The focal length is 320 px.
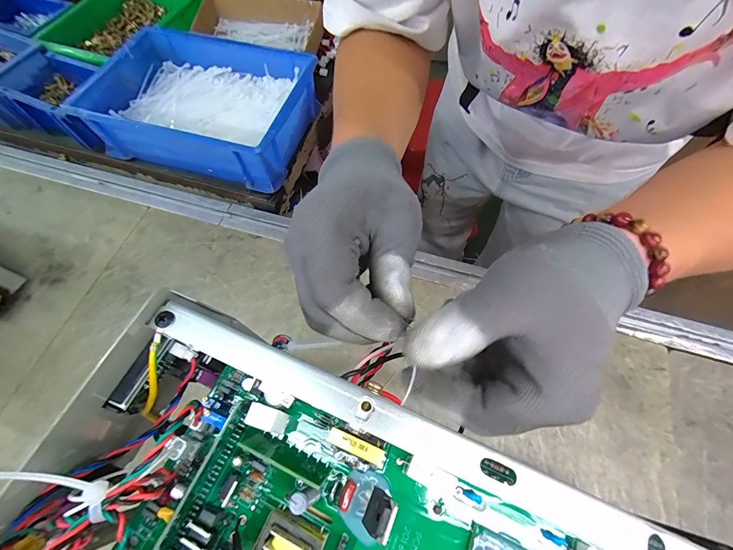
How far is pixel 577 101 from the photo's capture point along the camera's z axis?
10.39 inches

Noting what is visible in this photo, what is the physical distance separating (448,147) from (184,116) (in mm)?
436

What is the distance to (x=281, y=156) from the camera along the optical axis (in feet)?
1.49

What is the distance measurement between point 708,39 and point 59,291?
0.66 m

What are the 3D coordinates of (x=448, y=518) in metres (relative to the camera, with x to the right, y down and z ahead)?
(0.038, 0.112, 0.147)

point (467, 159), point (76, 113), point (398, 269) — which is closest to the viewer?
point (398, 269)

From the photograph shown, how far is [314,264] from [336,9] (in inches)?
10.72

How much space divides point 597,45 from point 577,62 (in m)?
0.02

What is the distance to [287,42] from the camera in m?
0.57

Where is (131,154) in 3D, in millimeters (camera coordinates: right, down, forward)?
(-358, -183, 485)

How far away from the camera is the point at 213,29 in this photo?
1.897ft

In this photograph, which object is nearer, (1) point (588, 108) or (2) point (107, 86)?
(1) point (588, 108)

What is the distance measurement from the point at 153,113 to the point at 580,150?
62.2 centimetres

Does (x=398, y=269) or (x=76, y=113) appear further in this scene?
(x=76, y=113)

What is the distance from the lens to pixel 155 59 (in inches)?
19.85

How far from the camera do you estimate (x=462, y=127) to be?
1.820 feet

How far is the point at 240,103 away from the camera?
490mm

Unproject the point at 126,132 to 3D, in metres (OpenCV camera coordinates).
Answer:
(-0.331, -0.196, 0.439)

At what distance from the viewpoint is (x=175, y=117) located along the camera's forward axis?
475 mm

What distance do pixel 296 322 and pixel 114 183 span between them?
382 mm

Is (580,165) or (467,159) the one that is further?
(467,159)

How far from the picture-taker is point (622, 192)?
0.48 m

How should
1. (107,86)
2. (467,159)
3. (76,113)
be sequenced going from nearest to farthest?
(76,113), (107,86), (467,159)
